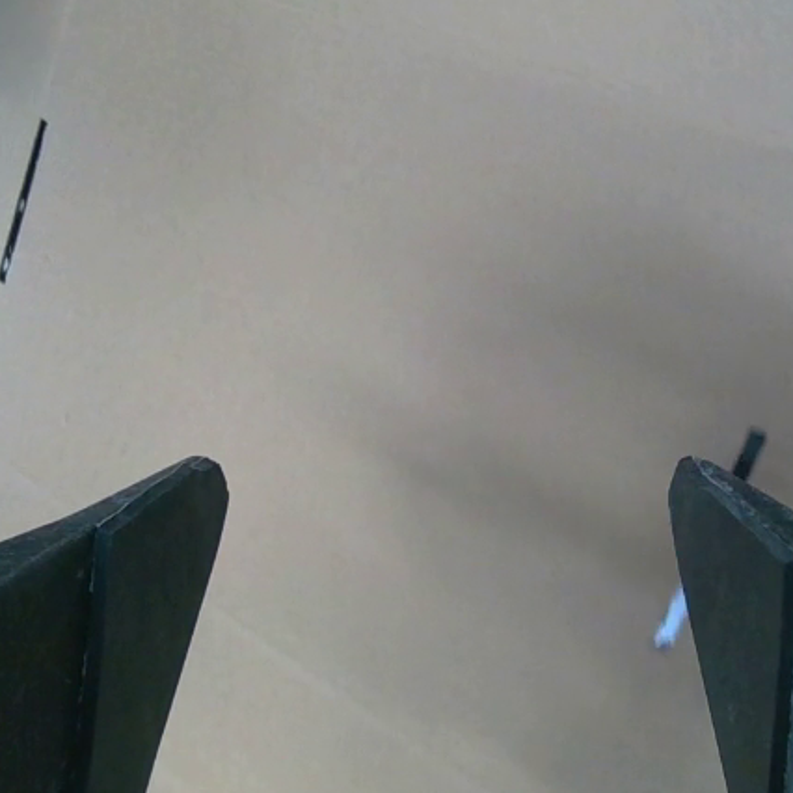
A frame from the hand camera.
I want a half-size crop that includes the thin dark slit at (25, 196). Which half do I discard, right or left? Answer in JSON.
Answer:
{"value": "right"}
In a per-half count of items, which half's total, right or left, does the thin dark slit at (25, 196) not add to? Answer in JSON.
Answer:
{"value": "right"}
